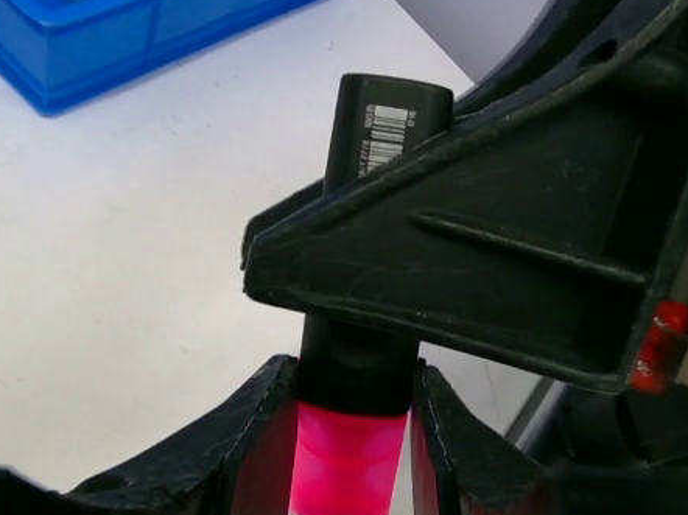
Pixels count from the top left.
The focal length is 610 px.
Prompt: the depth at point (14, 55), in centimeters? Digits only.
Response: 39.2

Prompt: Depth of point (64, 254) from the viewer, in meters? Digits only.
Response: 0.372

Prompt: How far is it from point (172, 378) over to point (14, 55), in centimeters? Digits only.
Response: 22.0

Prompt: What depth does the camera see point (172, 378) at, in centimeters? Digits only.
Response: 36.1

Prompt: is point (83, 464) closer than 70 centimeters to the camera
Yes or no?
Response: yes

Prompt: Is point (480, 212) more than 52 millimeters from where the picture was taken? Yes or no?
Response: yes

